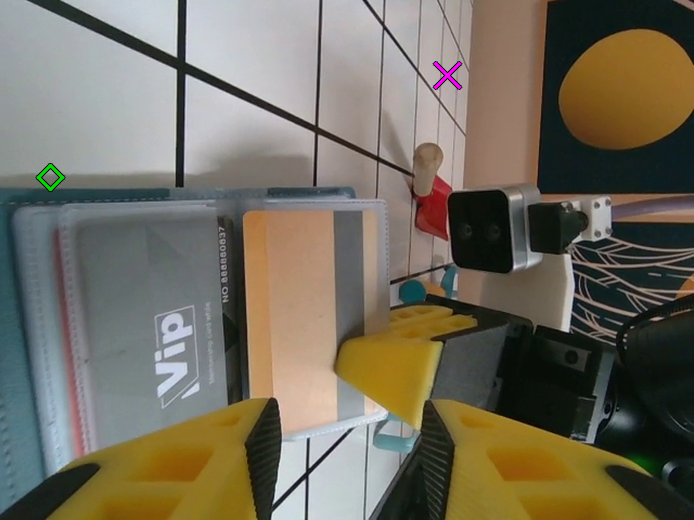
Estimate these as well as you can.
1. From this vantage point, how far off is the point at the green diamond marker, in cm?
Around 11.1cm
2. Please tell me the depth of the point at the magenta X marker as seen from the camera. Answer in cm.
Around 53.0cm
